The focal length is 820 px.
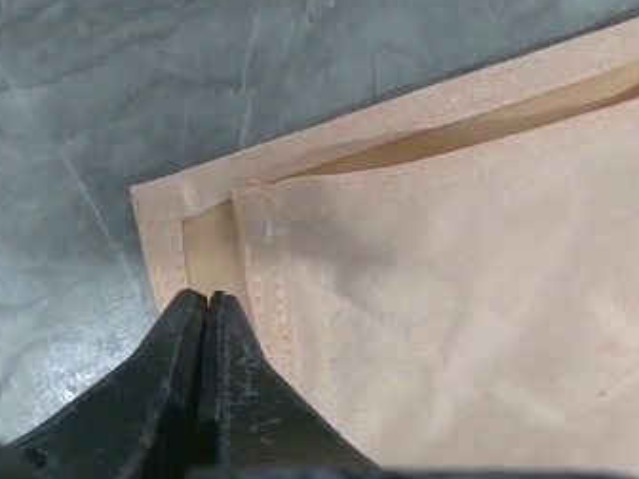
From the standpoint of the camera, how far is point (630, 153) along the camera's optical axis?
17.8 centimetres

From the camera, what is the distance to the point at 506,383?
19.3cm

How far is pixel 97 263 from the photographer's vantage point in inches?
6.57

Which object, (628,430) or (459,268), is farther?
(628,430)

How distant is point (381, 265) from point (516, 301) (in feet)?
0.106

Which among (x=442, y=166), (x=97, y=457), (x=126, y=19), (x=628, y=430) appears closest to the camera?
(x=97, y=457)

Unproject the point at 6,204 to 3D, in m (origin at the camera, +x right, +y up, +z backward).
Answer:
(-0.063, 0.007, -0.159)

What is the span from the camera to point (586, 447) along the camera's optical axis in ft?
0.665

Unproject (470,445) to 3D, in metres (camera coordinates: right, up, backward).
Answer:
(0.035, -0.048, -0.197)

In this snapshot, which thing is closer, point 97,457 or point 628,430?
point 97,457

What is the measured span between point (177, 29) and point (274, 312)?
0.206 ft

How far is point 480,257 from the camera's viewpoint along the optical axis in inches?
7.12

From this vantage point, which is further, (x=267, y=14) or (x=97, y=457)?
(x=267, y=14)

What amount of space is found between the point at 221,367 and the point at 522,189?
3.73 inches

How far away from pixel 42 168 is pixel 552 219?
0.107m

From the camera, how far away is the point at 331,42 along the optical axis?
0.160m

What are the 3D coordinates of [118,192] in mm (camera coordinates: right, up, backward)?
(-41, 9, -163)

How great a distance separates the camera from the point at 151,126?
0.523 feet

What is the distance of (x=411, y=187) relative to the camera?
0.566 feet

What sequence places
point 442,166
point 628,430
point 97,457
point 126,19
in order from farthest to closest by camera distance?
point 628,430, point 442,166, point 126,19, point 97,457

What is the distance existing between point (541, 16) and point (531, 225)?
0.044 meters

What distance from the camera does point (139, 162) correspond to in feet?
0.530

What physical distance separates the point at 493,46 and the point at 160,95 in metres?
0.067
